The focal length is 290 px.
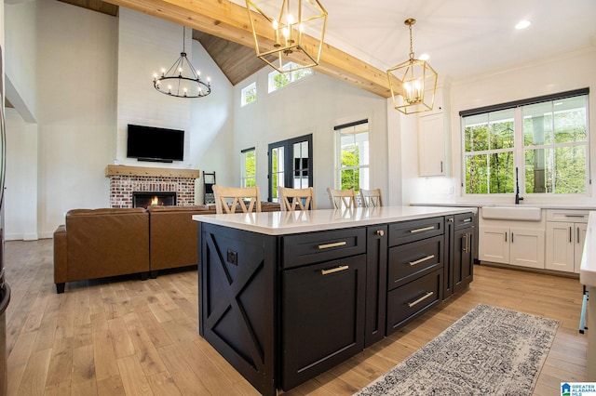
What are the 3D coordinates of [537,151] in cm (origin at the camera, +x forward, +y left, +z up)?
(415, -345, 66)

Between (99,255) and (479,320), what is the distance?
3741mm

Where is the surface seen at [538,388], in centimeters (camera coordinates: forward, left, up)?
(153, -127, -101)

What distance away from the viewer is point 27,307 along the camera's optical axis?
256 cm

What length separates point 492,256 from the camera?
13.5 ft

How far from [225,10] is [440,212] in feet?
8.79

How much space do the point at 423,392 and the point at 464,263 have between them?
1.83m

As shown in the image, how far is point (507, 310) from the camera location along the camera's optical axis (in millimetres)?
2539

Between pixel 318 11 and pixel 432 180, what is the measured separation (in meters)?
3.31

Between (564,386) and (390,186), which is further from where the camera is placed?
(390,186)

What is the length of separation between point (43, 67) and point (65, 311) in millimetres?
6436

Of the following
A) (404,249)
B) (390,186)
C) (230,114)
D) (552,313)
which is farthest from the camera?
(230,114)

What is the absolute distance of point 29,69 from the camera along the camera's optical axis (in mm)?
5559

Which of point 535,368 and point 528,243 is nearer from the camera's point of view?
point 535,368

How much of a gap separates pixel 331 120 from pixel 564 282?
4298mm

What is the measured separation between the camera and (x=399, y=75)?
487cm

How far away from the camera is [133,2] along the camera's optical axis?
7.73 ft

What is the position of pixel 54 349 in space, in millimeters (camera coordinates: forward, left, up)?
(1879, 1587, -992)

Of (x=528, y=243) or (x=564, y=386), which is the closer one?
(x=564, y=386)

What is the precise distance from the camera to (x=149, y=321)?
2320 millimetres

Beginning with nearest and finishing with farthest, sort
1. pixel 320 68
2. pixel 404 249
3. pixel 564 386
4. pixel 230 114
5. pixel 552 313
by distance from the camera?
pixel 564 386
pixel 404 249
pixel 552 313
pixel 320 68
pixel 230 114

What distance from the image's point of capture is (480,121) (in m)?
4.67

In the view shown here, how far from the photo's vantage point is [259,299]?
1.42 metres
